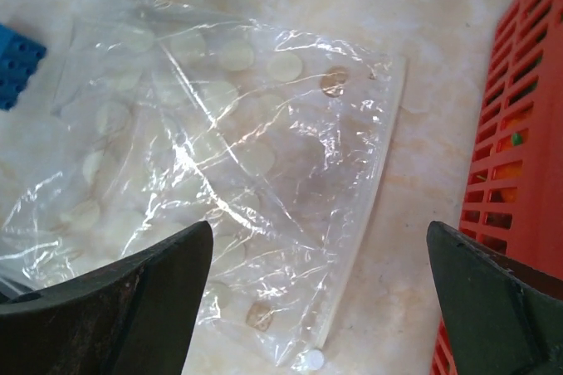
| the blue brick lateral offset relative to the gripper | Left: 9.6 inches. |
| TCP advance needed to reach the blue brick | 6.8 inches. |
